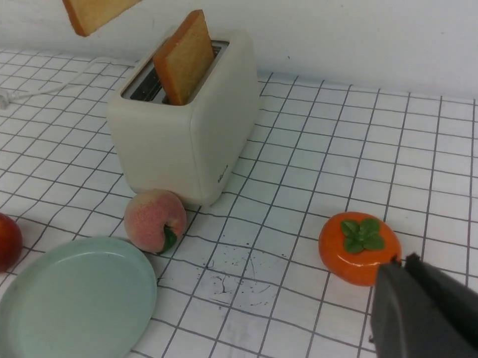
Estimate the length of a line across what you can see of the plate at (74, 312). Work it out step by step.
Actual size ≈ 18.6 cm
Opposite edges: (2, 297), (155, 297)
Size in pixels = 155 - 2 = 153 px
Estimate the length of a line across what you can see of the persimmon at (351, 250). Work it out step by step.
Actual size ≈ 8.0 cm
Opposite edges: (330, 270), (384, 222)
Size in pixels = √((384 - 330)² + (270 - 222)²) = 72 px
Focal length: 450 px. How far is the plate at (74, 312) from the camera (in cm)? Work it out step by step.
Distance from the camera = focal length · actual size / size in pixels = 450 · 18.6 / 153 = 54.7 cm
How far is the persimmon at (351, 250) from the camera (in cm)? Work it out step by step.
Distance from the camera = focal length · actual size / size in pixels = 450 · 8.0 / 72 = 50.0 cm
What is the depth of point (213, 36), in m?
0.620
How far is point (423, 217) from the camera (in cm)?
56.3
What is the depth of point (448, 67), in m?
0.686
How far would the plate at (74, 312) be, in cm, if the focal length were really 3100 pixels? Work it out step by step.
Distance from the camera = focal length · actual size / size in pixels = 3100 · 18.6 / 153 = 376.9 cm
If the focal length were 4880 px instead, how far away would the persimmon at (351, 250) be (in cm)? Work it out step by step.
Distance from the camera = focal length · actual size / size in pixels = 4880 · 8.0 / 72 = 542.2 cm
